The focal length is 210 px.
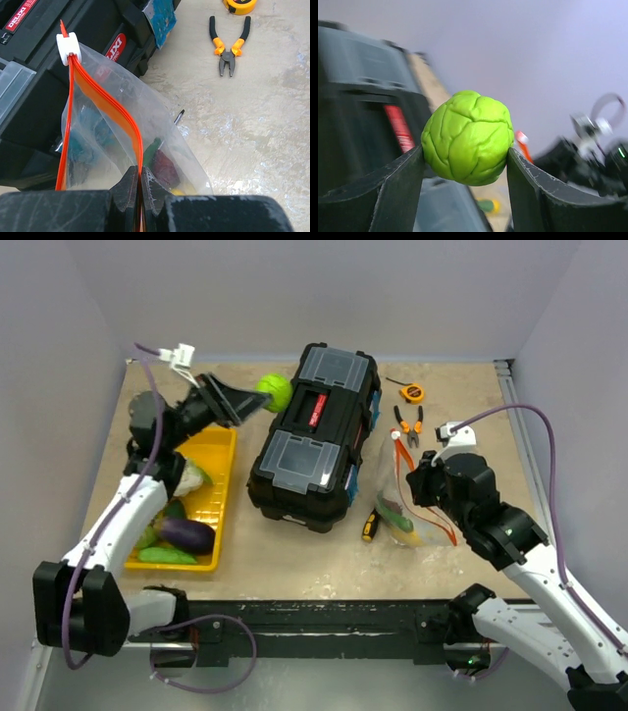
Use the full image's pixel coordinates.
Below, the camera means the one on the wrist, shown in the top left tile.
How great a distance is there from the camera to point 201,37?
1.438 feet

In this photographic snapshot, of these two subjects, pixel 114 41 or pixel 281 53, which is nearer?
pixel 114 41

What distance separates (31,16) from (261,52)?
0.383 metres

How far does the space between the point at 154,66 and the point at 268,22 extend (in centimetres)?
23.9

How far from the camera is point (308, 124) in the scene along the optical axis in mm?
352

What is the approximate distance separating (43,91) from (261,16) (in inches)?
17.09

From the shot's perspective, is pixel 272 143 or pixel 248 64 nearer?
pixel 272 143

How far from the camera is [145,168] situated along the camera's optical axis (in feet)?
0.425

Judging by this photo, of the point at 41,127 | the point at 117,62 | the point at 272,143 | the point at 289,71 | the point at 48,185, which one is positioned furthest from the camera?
the point at 289,71

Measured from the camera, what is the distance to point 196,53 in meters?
0.427

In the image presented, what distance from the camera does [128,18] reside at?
0.272 meters

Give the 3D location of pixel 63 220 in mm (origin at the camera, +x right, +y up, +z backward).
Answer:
(-13, -15, -30)

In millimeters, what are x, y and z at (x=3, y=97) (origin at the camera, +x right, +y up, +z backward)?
(-153, 19, -203)

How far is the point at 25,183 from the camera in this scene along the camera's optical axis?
230mm

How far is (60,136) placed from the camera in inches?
9.81

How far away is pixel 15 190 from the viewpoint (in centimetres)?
38.4

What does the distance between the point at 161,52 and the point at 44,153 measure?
0.308m
